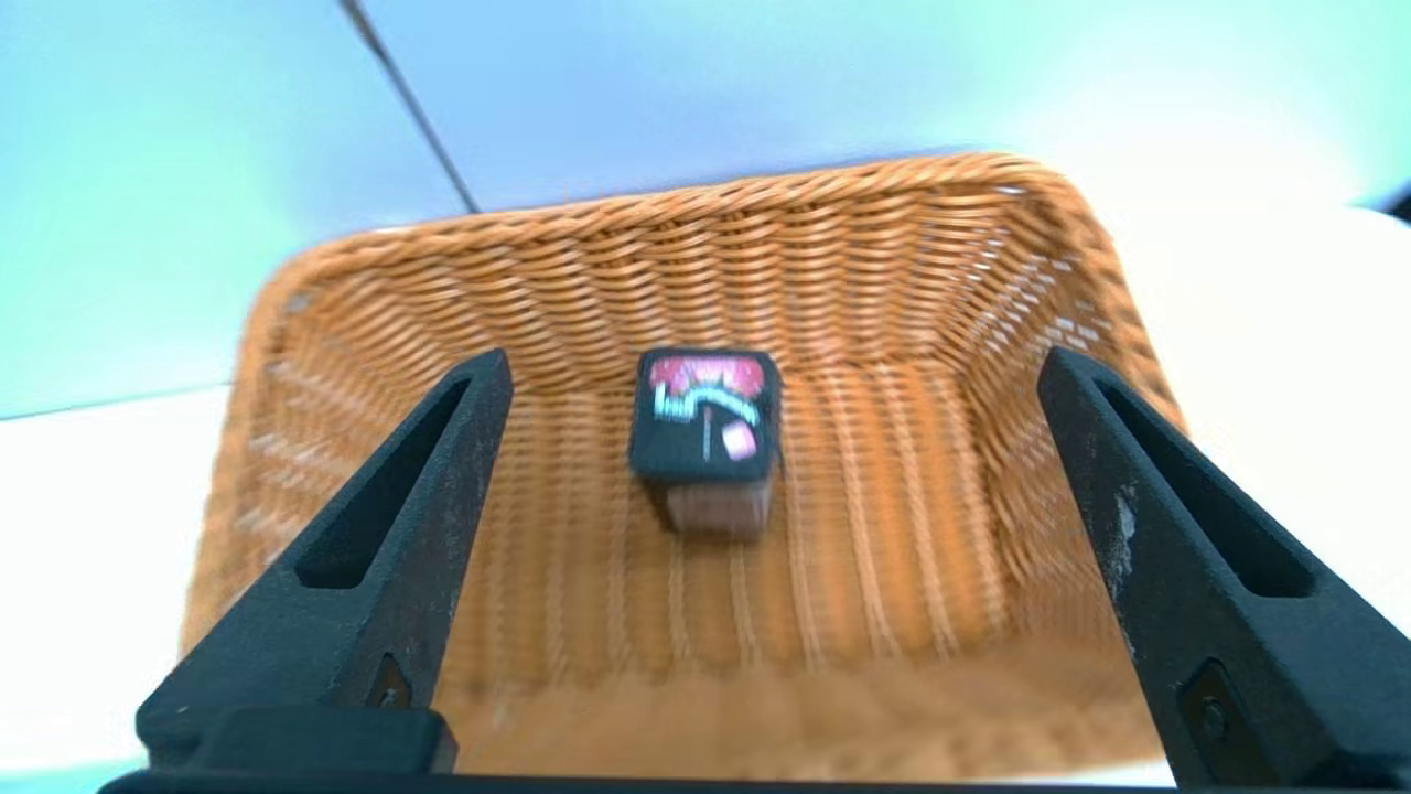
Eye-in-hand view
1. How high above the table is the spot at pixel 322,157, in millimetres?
approx. 130 millimeters
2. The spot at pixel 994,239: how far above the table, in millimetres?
approx. 63 millimeters
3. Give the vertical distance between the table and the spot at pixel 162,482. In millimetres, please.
approx. 0 millimeters
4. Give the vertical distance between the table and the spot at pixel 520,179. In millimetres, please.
approx. 106 millimeters
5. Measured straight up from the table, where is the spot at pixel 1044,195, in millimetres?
approx. 84 millimeters
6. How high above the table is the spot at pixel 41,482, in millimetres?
approx. 0 millimeters
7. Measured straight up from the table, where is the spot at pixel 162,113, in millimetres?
approx. 154 millimeters
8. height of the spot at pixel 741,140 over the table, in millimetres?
approx. 104 millimeters
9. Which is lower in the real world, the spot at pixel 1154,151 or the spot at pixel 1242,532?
the spot at pixel 1154,151
